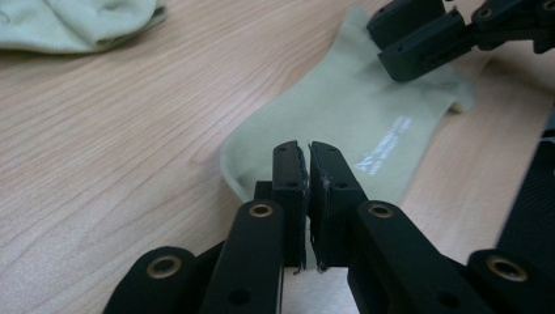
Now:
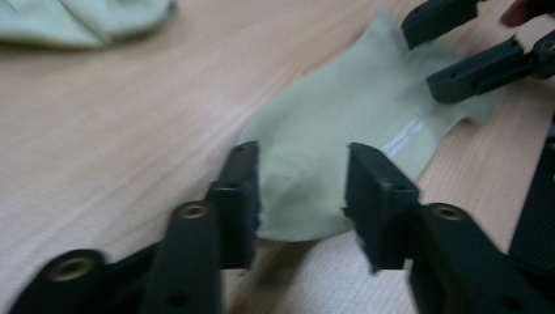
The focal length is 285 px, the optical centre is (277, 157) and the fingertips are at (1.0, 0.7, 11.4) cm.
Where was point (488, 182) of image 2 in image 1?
[478, 180]
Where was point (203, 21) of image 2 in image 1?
[191, 25]
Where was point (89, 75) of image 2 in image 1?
[79, 80]
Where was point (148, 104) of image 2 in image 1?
[136, 108]
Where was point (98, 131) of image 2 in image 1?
[87, 136]
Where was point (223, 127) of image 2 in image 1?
[208, 130]
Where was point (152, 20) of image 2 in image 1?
[139, 25]
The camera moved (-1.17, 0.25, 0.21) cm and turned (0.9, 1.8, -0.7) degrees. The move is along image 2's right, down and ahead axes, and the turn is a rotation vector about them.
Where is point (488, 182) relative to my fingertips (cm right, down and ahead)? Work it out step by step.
In image 1: (478, 180)
Lens distortion: small
Without the rotation = (478, 180) rotated by (-0.9, -1.8, 0.7) degrees = (465, 186)
Shift in x = 465 - 488 = -23 px
Pixels from centre = 465 - 277 = 188 px
Depth = (focal length * move right - pixels from centre * move ahead) / shift = (285 * (-1.17) - 188 * 0.21) / (-23) = (-333.45 - 39.48) / (-23) = -372.93 / (-23) = 16.2 cm
Right of the camera = (x - centre x) * depth / focal length = (488 - 277) * 16.2 / 285 = 12.0 cm
Down from the camera = (y - centre y) * depth / focal length = (182 - 157) * 16.2 / 285 = 1.4 cm
Offset = (right, down, depth) - fingertips = (12.0, 1.4, 16.2) - (1.0, 0.7, 11.4) = (11.0, 0.7, 4.8) cm
Between the fingers? no
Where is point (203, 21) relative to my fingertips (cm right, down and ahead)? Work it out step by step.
In image 1: (191, 25)
Lens distortion: small
Without the rotation = (191, 25) rotated by (-0.9, -1.8, 0.7) degrees = (183, 28)
Shift in x = 183 - 203 = -20 px
Pixels from centre = 183 - 277 = -94 px
Depth = (focal length * move right - pixels from centre * move ahead) / shift = (285 * (-1.17) - (-94) * 0.21) / (-20) = (-333.45 - (-19.74)) / (-20) = -313.71 / (-20) = 15.7 cm
Right of the camera = (x - centre x) * depth / focal length = (203 - 277) * 15.7 / 285 = -4.1 cm
Down from the camera = (y - centre y) * depth / focal length = (21 - 157) * 15.7 / 285 = -7.5 cm
Offset = (right, down, depth) - fingertips = (-4.1, -7.5, 15.7) - (1.0, 0.7, 11.4) = (-5.1, -8.2, 4.3) cm
Between the fingers? no
